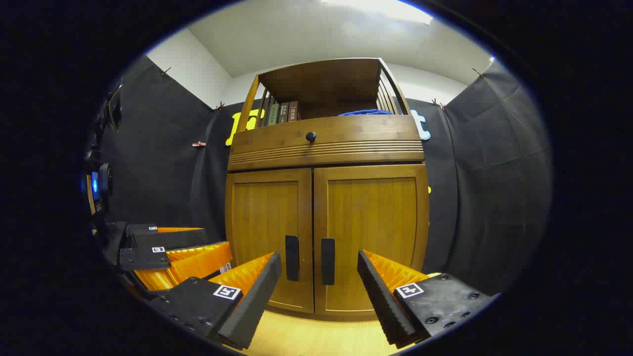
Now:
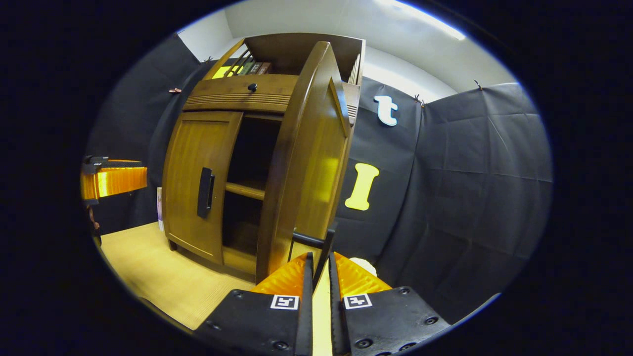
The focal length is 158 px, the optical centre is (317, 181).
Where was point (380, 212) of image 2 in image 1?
[440, 226]
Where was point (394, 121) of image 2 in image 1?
[428, 134]
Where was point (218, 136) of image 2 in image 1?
[290, 198]
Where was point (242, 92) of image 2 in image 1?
[298, 144]
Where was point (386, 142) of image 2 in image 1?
[428, 156]
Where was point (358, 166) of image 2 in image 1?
hidden
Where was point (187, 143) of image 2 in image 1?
[250, 207]
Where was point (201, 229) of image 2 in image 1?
[289, 288]
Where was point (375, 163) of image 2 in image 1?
hidden
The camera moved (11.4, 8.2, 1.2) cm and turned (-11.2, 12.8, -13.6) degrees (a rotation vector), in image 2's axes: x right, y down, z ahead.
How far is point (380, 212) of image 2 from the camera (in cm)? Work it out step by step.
Same point in image 1: (440, 226)
Lens distortion: too large to triangulate
Depth ~ 95.7 cm
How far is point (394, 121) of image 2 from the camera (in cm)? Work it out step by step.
Same point in image 1: (428, 134)
Lens distortion: too large to triangulate
Depth ~ 88.9 cm
